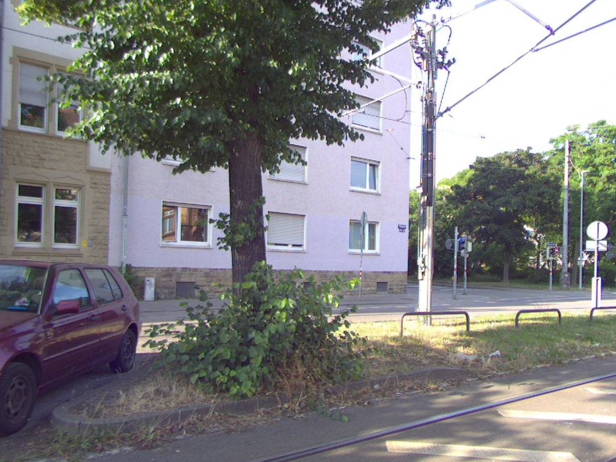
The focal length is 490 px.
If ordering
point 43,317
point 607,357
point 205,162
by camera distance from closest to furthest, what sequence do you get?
point 43,317, point 205,162, point 607,357

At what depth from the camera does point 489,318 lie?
12.5m

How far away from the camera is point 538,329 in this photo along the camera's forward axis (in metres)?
10.0

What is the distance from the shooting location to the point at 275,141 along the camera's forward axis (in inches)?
258

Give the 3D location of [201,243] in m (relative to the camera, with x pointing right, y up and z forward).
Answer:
(-4.08, -0.48, 18.68)

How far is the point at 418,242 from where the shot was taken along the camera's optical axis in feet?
39.2

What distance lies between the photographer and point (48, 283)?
15.6ft

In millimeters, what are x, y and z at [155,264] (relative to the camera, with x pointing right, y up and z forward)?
(-5504, -1169, 17514)

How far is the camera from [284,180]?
21.1m

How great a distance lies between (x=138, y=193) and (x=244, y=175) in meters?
12.8

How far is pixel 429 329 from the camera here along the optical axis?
972cm

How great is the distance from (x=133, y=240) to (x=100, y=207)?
1.56 m

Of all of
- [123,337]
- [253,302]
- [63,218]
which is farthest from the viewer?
[63,218]

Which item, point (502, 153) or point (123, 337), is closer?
point (123, 337)

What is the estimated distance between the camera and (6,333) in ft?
13.3

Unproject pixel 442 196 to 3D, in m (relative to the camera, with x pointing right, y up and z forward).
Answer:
(13.58, 3.30, 50.43)

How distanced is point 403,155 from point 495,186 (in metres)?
19.5

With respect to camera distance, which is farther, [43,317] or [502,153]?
[502,153]

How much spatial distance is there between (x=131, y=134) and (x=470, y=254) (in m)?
53.7

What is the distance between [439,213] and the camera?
51.1 metres

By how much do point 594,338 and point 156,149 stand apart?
8653 mm

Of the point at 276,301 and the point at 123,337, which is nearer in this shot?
the point at 276,301

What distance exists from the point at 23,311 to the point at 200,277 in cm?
1446
